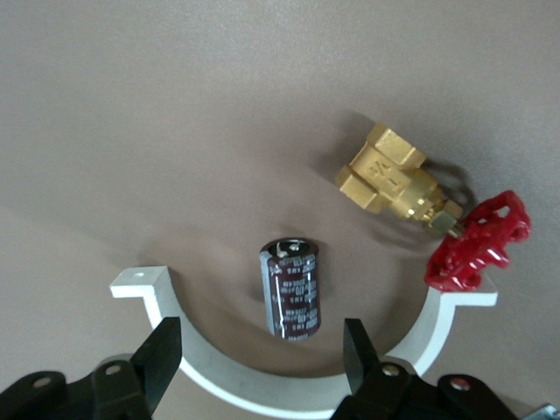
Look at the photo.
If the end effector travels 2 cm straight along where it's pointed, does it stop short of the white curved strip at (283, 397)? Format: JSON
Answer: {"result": true}
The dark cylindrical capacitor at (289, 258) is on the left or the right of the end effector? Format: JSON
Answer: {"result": "right"}
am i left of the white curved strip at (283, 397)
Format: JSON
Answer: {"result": true}
